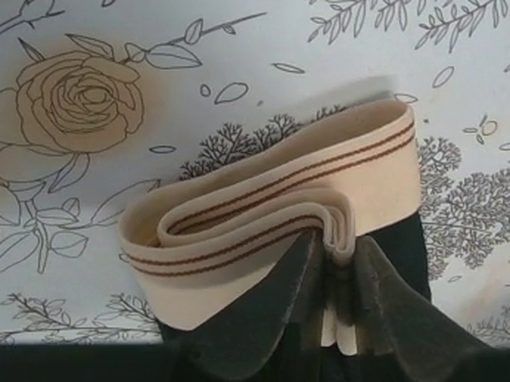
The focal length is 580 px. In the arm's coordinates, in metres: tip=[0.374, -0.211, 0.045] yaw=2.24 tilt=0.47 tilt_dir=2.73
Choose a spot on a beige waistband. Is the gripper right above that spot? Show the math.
Beige waistband: pixel (201, 238)
Going straight down, the gripper lands at: (336, 246)
Gap right in the image ≈ -0.032 m
Gap up in the image ≈ 0.005 m
Image right, in the arm's axes = (cos(yaw), sin(yaw)) = (cos(2.24), sin(2.24)) = (-0.620, 0.784)
Image up, in the arm's axes = (-sin(yaw), cos(yaw)) = (-0.784, -0.620)
Move = gap right × image right + gap up × image up = -0.032 × (-0.620, 0.784) + 0.005 × (-0.784, -0.620) = (0.016, -0.028) m
Target = tip + move = (0.374, -0.211) + (0.016, -0.028) = (0.390, -0.239) m
Length of the move = √(0.016² + (-0.028)²) = 0.032 m
Lined up (within 0.02 m)? 0.032 ≥ 0.02, so no
